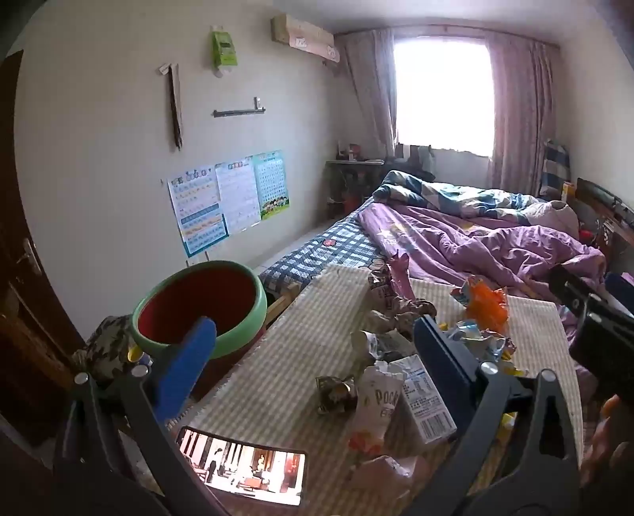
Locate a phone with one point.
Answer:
[242, 470]

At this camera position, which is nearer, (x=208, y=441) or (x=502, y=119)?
(x=208, y=441)

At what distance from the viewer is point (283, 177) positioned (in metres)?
2.244

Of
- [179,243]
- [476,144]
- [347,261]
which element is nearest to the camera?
[347,261]

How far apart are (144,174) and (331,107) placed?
2360 mm

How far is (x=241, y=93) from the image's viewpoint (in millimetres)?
1594

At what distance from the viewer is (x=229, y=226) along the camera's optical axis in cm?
182.9

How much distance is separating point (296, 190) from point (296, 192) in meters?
0.021

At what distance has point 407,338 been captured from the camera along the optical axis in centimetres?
29.3

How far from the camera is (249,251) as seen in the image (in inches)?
81.02

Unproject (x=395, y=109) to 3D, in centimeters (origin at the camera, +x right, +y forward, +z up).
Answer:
(92.9, 240.3, 161.8)

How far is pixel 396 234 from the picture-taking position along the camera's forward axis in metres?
1.346

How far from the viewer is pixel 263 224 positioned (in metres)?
2.145

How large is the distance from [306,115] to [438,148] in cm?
153.3

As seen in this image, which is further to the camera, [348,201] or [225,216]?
[348,201]

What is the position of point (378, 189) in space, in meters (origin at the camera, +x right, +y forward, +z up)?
(0.485, 1.808, 0.459)

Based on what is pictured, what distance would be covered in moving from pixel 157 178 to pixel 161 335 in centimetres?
124.9

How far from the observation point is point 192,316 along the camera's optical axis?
459 millimetres
